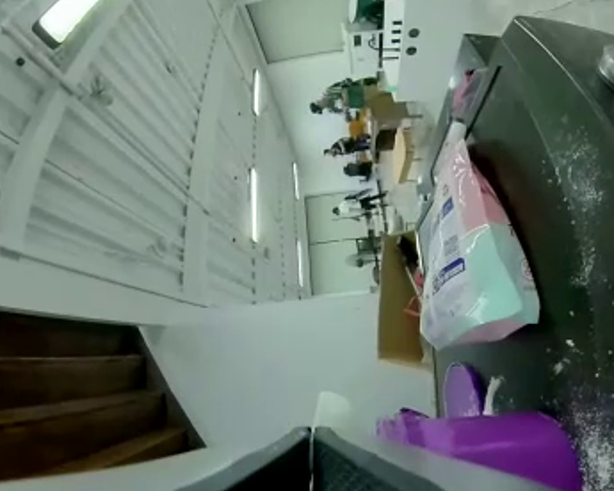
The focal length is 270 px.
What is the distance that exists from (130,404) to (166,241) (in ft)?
4.990

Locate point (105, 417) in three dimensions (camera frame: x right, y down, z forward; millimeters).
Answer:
(-992, 780, 950)

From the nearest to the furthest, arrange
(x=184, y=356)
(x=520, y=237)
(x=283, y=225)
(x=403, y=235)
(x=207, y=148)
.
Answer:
(x=520, y=237) → (x=403, y=235) → (x=184, y=356) → (x=207, y=148) → (x=283, y=225)

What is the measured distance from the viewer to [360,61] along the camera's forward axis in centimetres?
486.0

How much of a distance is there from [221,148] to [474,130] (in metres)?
3.776

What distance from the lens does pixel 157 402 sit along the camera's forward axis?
133.0 centimetres

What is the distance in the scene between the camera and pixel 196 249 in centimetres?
264.8

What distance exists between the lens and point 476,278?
226mm

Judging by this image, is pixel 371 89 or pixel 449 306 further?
pixel 371 89

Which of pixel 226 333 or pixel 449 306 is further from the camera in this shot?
pixel 226 333

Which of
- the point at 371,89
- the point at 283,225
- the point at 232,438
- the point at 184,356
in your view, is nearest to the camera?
the point at 232,438

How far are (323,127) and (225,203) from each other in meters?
2.969

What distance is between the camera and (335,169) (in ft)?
18.087

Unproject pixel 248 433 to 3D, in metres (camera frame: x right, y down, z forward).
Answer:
(-0.359, 1.087, 1.312)

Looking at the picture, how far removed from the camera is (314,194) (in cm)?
569.9

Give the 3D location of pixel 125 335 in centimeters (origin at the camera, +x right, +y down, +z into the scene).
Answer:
(-125.3, 56.8, 156.9)

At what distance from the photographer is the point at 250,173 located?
4.253 metres

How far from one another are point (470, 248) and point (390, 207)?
17.918ft

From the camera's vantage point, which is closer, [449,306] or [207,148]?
[449,306]

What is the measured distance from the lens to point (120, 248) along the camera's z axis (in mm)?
1762

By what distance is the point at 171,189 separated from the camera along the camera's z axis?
251.5cm

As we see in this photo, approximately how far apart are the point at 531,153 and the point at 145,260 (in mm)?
2363

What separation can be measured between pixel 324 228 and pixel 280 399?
4.382 m
